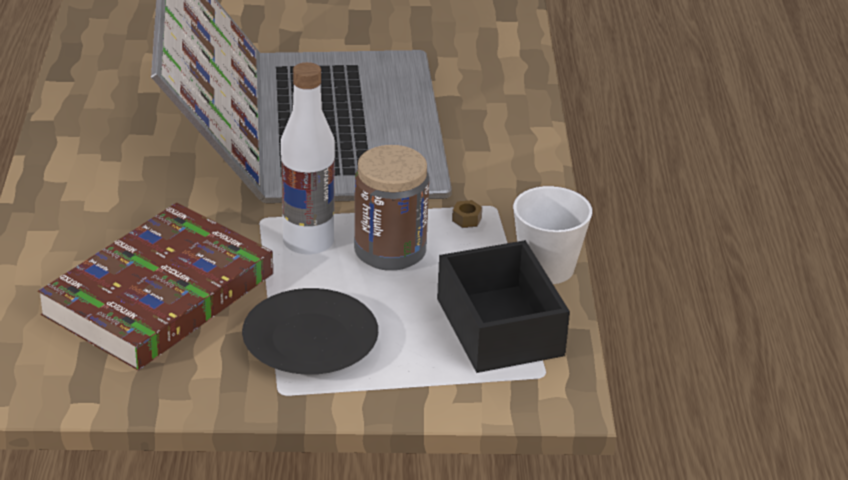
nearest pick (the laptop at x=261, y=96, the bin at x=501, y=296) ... The bin
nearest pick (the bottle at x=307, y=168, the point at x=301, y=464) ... The bottle at x=307, y=168
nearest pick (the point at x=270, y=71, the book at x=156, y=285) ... The book at x=156, y=285
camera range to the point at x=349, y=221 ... 2.04 meters
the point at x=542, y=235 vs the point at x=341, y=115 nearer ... The point at x=542, y=235
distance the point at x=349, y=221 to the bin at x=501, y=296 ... 0.23 meters
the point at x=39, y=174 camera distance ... 2.09 meters
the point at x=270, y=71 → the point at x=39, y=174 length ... 0.36 meters
